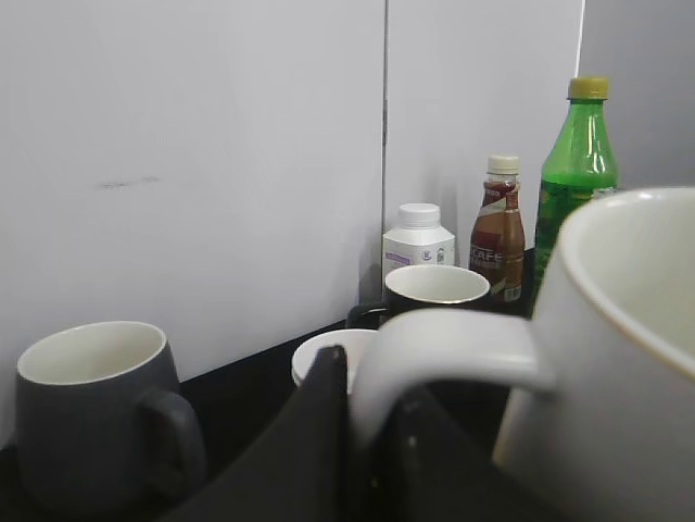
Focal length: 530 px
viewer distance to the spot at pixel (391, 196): 0.569 m
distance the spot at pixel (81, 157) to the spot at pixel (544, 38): 0.610 m
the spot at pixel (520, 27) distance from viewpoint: 0.674 m
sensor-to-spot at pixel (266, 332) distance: 0.489 m
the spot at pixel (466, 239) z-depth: 0.678 m
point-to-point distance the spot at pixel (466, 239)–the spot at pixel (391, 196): 0.157 m
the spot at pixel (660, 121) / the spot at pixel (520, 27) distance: 0.245 m
